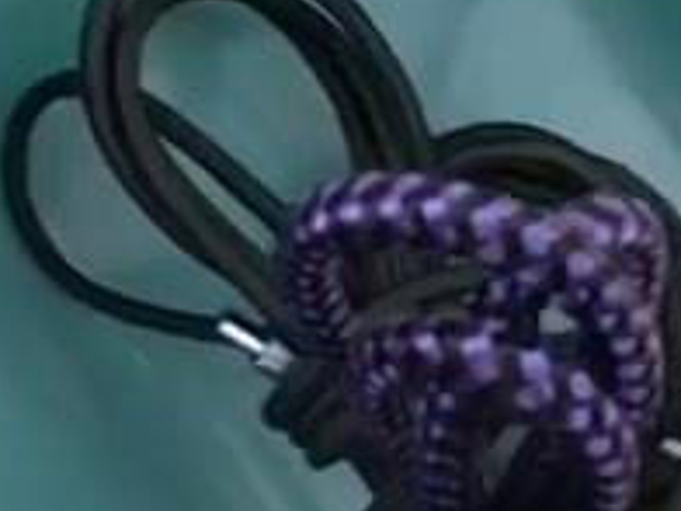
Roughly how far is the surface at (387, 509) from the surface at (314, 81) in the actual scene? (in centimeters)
approx 10.9 cm
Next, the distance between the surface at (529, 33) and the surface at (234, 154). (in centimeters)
They're about 5.6 cm apart.
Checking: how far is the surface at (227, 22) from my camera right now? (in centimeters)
The surface at (227, 22) sits about 18.5 cm away.
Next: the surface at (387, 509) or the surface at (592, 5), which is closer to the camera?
It looks like the surface at (387, 509) is nearer.
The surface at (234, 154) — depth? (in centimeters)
I'd estimate 19.0 cm.
